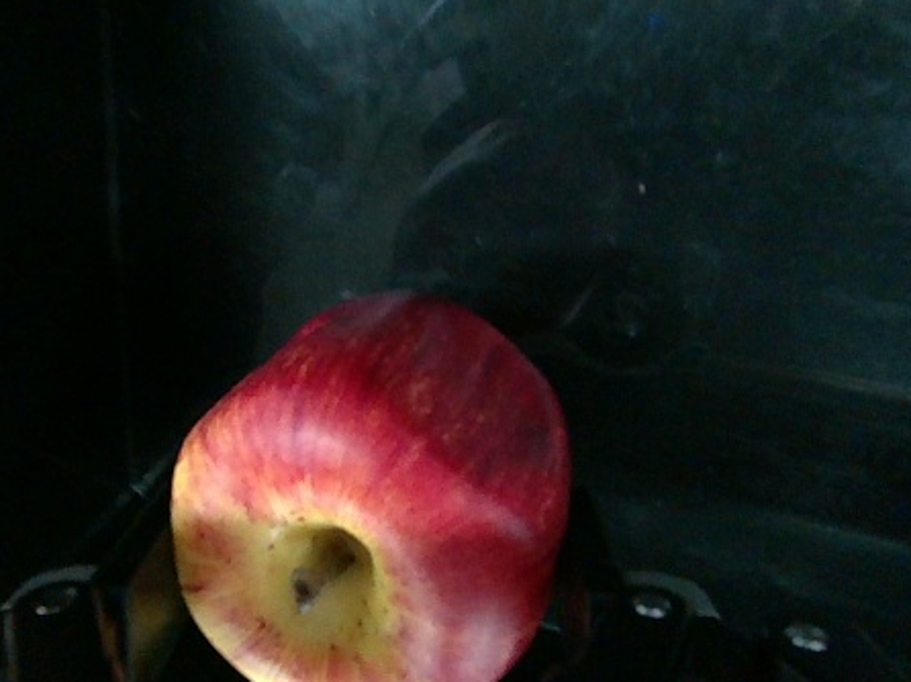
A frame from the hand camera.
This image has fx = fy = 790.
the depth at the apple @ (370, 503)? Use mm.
114 millimetres.
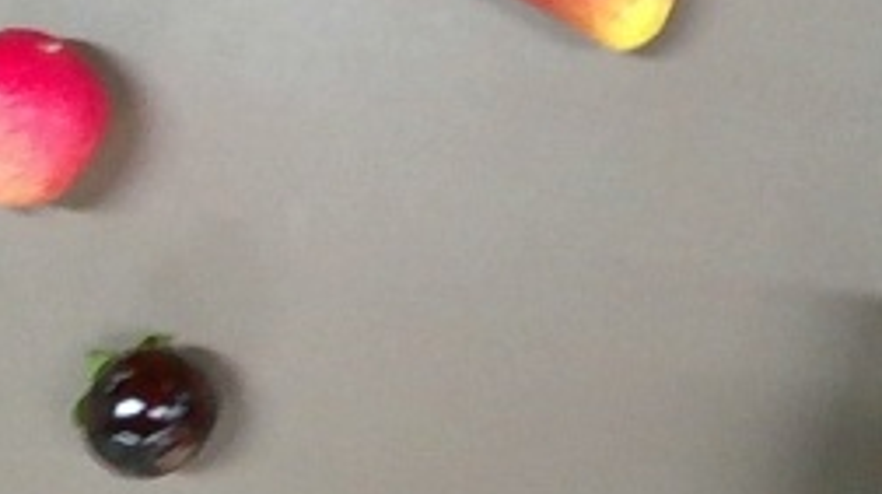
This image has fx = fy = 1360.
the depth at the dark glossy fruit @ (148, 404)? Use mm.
601 millimetres.
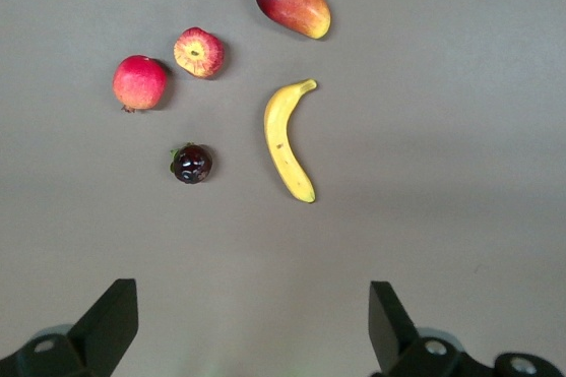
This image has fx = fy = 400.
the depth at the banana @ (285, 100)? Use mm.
587 millimetres.
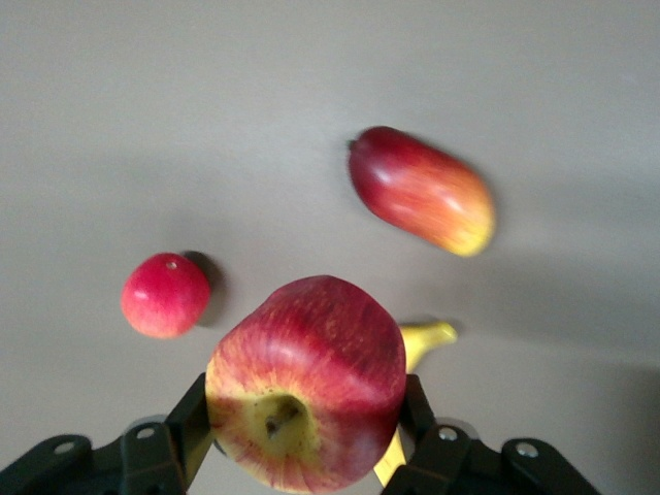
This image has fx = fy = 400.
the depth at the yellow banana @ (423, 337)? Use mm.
325 millimetres.
